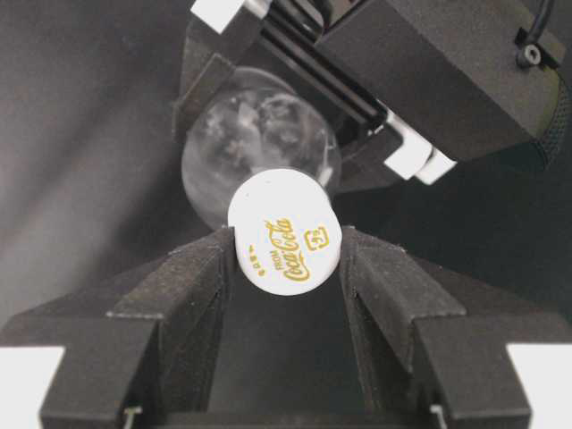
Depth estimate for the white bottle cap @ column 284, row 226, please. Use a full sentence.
The distance between the lens and the white bottle cap @ column 284, row 226 is 173 mm.
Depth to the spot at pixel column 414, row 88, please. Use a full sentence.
Measured from the camera, the spot at pixel column 414, row 88 is 154 mm away.
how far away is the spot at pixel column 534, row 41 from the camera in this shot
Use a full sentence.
The estimated depth of the spot at pixel column 534, row 41 from the camera is 152 mm.
